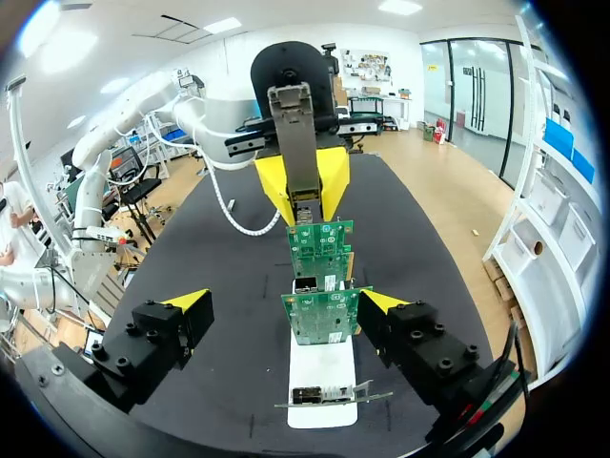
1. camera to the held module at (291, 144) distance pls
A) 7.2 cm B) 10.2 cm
A) 7.2 cm
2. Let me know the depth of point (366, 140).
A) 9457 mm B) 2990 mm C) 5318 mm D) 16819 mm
B) 2990 mm
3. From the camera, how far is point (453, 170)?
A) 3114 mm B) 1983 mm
B) 1983 mm
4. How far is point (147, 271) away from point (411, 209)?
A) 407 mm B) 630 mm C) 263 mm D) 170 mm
B) 630 mm
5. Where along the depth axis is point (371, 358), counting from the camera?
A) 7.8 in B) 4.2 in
A) 7.8 in
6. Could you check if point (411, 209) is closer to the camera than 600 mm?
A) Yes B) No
A) Yes
